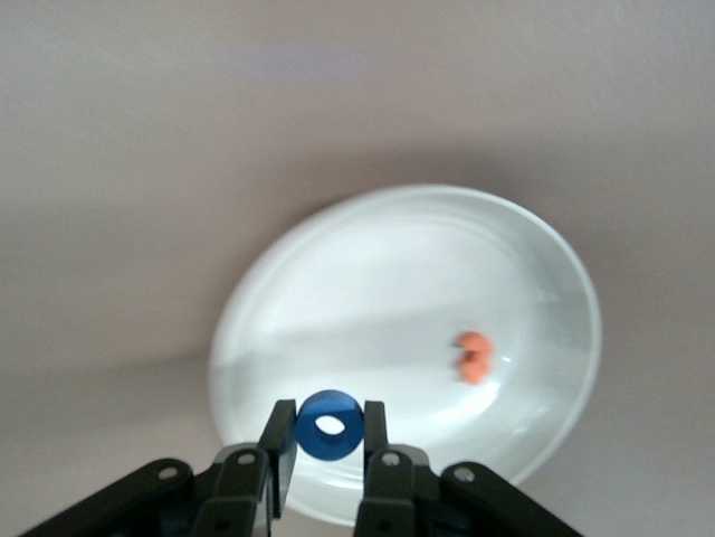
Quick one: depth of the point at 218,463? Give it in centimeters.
12.2
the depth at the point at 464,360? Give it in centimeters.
24.4
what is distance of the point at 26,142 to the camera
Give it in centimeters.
18.2
